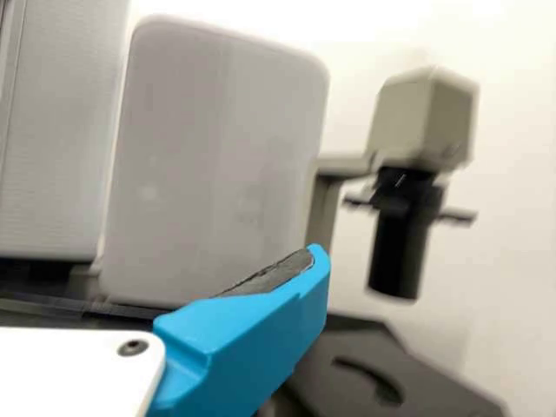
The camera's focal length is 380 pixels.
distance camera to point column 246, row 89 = 50.4 cm
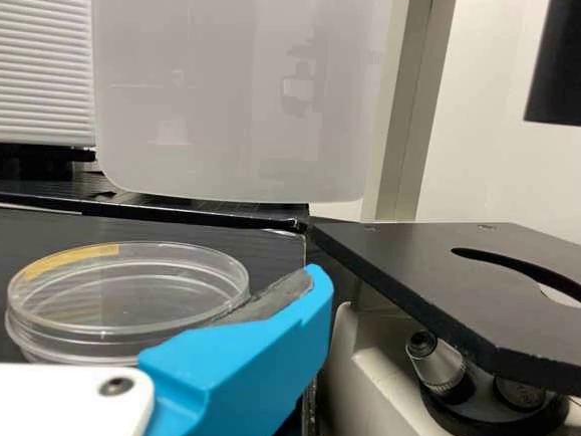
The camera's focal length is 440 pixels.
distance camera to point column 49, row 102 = 44.9 cm
